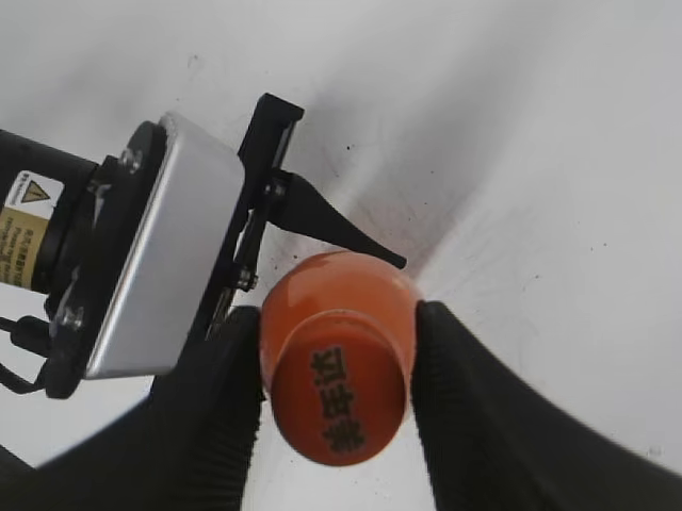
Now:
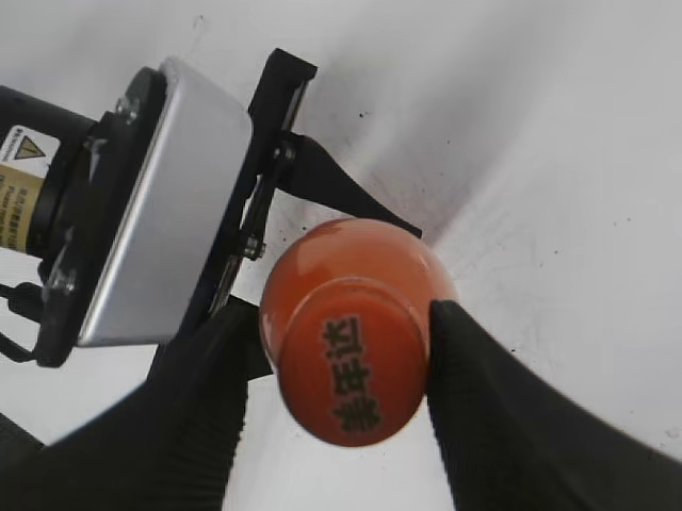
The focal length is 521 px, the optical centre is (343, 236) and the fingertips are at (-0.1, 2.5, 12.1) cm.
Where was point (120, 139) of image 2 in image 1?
[124, 188]
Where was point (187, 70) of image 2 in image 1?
[185, 123]
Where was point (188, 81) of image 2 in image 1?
[186, 134]
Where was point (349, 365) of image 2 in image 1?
[335, 391]
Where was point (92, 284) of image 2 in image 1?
[98, 320]
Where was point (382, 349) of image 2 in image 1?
[364, 376]
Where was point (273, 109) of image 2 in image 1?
[263, 149]
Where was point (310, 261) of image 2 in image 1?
[299, 293]
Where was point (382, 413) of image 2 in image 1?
[366, 434]
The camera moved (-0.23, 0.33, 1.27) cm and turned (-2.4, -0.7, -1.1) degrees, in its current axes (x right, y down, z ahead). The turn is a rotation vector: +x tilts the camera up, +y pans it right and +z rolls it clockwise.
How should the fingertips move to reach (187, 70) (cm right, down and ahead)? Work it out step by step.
In image 1: (185, 123)
Lens distortion: small
Corrected for the turn = (185, 123) rotated by (2.4, 0.7, 1.1) degrees = (193, 97)
Shift in y = 97 - 70 = 27 px
Pixels from centre = 97 - 236 = -139 px
Depth = (focal length × move down - pixels from centre × move ahead) / shift = (521 × 0.33 - (-139) × 1.27) / 27 = (171.93 - (-176.53)) / 27 = 348.46 / 27 = 12.9 cm
Right of the camera = (x - centre x) × depth / focal length = (187 - 343) × 12.9 / 521 = -3.9 cm
Down from the camera = (y - centre y) × depth / focal length = (70 - 236) × 12.9 / 521 = -4.1 cm
Offset = (right, down, depth) - fingertips = (-3.9, -4.1, 12.9) - (-0.1, 2.5, 12.1) = (-3.8, -6.6, 0.8) cm
Between the fingers? no
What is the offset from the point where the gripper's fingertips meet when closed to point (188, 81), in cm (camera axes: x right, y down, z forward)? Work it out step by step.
In image 1: (186, 134)
Lens distortion: small
Corrected for the turn = (186, 134) rotated by (2.4, 0.7, 1.1) degrees = (194, 109)
Shift in y = 109 - 81 = 28 px
Pixels from centre = 109 - 236 = -127 px
Depth = (focal length × move down - pixels from centre × move ahead) / shift = (521 × 0.33 - (-127) × 1.27) / 28 = (171.93 - (-161.29)) / 28 = 333.22 / 28 = 11.9 cm
Right of the camera = (x - centre x) × depth / focal length = (188 - 343) × 11.9 / 521 = -3.5 cm
Down from the camera = (y - centre y) × depth / focal length = (81 - 236) × 11.9 / 521 = -3.5 cm
Offset = (right, down, depth) - fingertips = (-3.5, -3.5, 11.9) - (-0.1, 2.5, 12.1) = (-3.4, -6.0, -0.2) cm
Between the fingers? no
